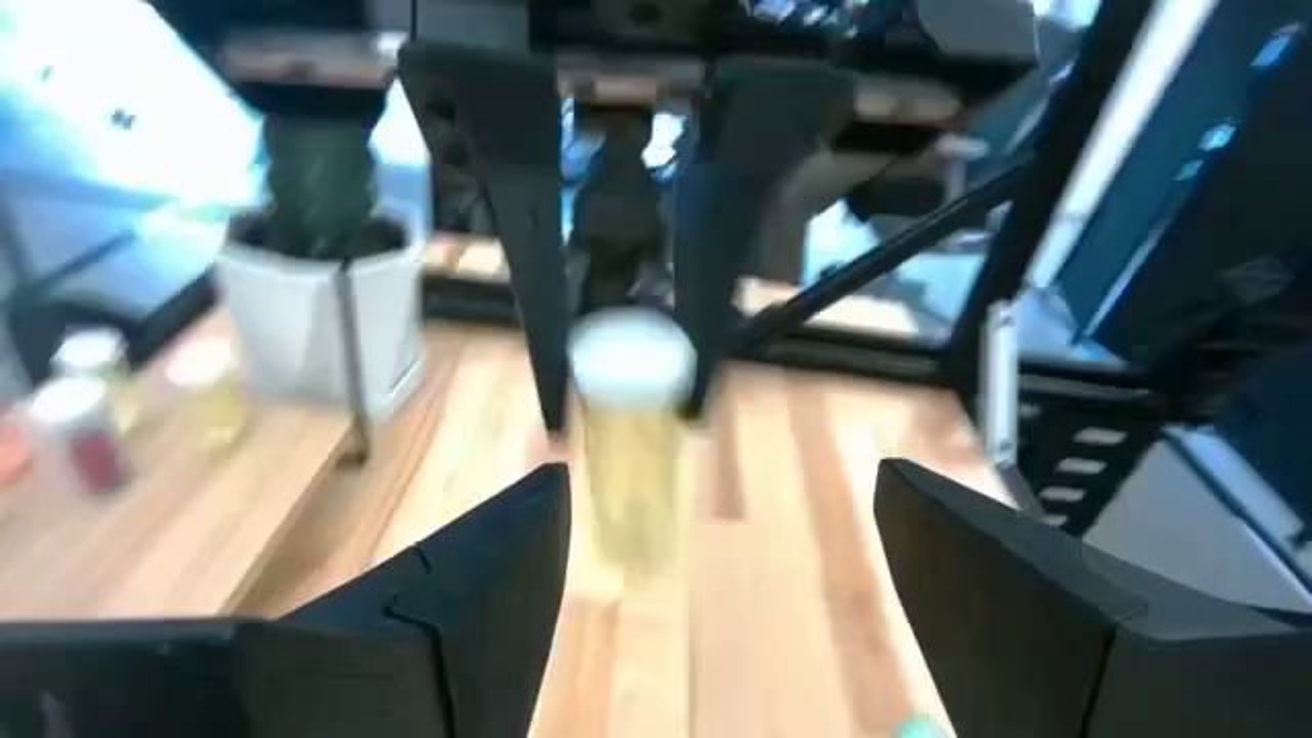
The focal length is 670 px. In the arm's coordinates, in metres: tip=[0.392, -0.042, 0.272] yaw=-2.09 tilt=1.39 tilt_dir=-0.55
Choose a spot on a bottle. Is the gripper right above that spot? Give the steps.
Bottle: pixel (636, 468)
Going straight down, the gripper lands: below the image
Gap right in the image ≈ -0.013 m
Gap up in the image ≈ 0.024 m
Image right, in the arm's axes = (cos(yaw), sin(yaw)) = (cos(-2.09), sin(-2.09)) = (-0.496, -0.868)
Image up, in the arm's axes = (-sin(yaw), cos(yaw)) = (0.868, -0.496)
Move = gap right · image right + gap up · image up = -0.013 · (-0.496, -0.868) + 0.024 · (0.868, -0.496) = (0.027, -0.001) m
Target = tip + move = (0.392, -0.042) + (0.027, -0.001) = (0.419, -0.043) m
Length of the move = √(0.027² + (-0.001)²) = 0.027 m
Lined up (within 0.02 m)? 0.027 ≥ 0.02, so no
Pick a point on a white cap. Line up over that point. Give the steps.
White cap: pixel (630, 359)
Going straight down, the gripper lands: below the image
Gap right in the image ≈ -0.016 m
Gap up in the image ≈ 0.031 m
Image right, in the arm's axes = (cos(yaw), sin(yaw)) = (cos(-2.09), sin(-2.09)) = (-0.496, -0.868)
Image up, in the arm's axes = (-sin(yaw), cos(yaw)) = (0.868, -0.496)
Move = gap right · image right + gap up · image up = -0.016 · (-0.496, -0.868) + 0.031 · (0.868, -0.496) = (0.035, -0.001) m
Target = tip + move = (0.392, -0.042) + (0.035, -0.001) = (0.427, -0.043) m
Length of the move = √(0.035² + (-0.001)²) = 0.035 m
Already lined up (within 0.02 m)? 0.035 ≥ 0.02, so no
